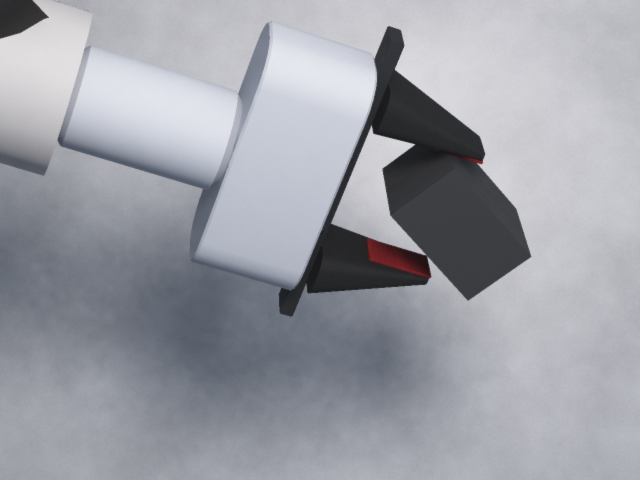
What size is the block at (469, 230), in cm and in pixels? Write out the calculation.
Real size: about 6.6 cm
Edge pixels: (403, 153), (506, 273)
Size in pixels = sqrt((506 - 403)^2 + (273 - 153)^2) = 158 px
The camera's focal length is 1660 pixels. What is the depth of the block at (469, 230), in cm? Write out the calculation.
Depth = focal length * real size / size in pixels = 1660 * 6.6 / 158 = 69.3 cm
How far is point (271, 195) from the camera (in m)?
0.653
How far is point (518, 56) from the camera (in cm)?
94.8
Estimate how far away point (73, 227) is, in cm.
94.1
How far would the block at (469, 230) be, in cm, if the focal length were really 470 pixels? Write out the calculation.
Depth = focal length * real size / size in pixels = 470 * 6.6 / 158 = 19.6 cm
